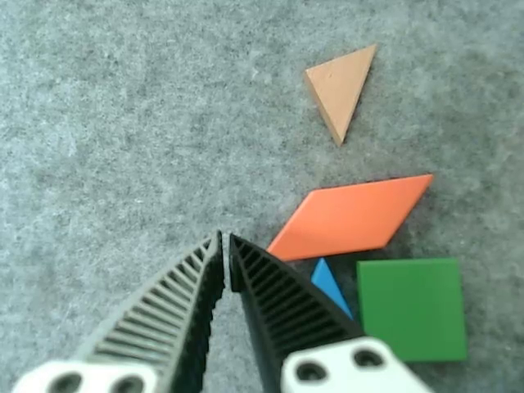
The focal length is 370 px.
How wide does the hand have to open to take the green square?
36 mm

